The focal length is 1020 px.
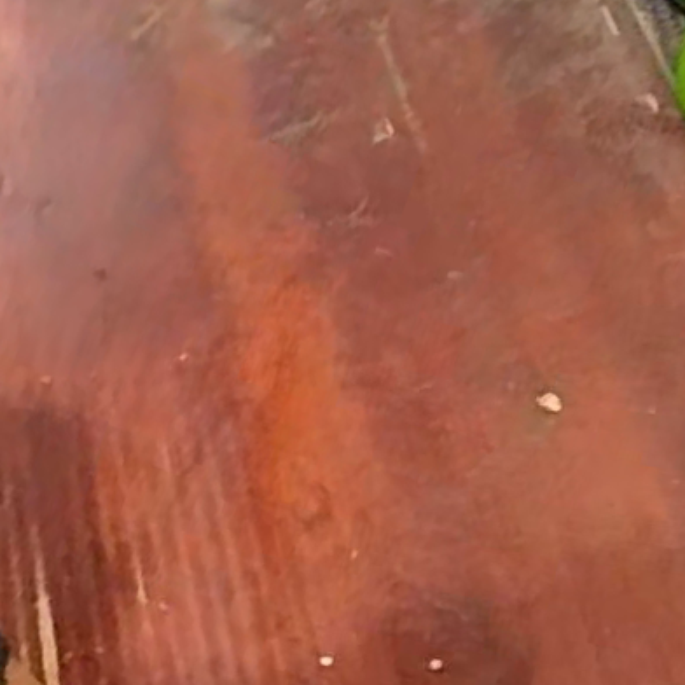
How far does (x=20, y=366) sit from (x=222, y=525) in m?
0.12

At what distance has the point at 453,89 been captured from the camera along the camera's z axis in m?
0.52

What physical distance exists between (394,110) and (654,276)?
0.493 feet

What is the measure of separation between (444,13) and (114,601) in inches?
13.71

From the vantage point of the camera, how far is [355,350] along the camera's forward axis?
0.43 m

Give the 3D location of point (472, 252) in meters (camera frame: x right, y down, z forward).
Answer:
(0.059, -0.040, 0.460)

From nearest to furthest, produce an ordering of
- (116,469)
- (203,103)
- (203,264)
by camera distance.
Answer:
(116,469), (203,264), (203,103)

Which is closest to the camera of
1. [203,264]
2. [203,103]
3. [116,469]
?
[116,469]

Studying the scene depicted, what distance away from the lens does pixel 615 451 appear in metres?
0.40

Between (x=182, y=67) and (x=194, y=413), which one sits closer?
(x=194, y=413)

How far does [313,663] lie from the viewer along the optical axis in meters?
0.35

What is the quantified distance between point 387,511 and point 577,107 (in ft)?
0.81

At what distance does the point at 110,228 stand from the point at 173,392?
9.1 centimetres

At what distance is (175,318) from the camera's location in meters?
0.44

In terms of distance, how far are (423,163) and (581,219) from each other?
0.08m

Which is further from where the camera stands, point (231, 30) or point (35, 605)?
point (231, 30)

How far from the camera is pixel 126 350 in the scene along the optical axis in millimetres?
430

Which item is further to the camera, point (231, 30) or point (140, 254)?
point (231, 30)

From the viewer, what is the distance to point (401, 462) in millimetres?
403

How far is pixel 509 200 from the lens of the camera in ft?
1.59

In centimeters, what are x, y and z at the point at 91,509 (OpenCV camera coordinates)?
(-9.6, 6.4, 38.9)

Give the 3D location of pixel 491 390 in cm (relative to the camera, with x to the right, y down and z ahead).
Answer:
(6.2, 2.0, 42.0)

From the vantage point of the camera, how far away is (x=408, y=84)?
20.23 inches
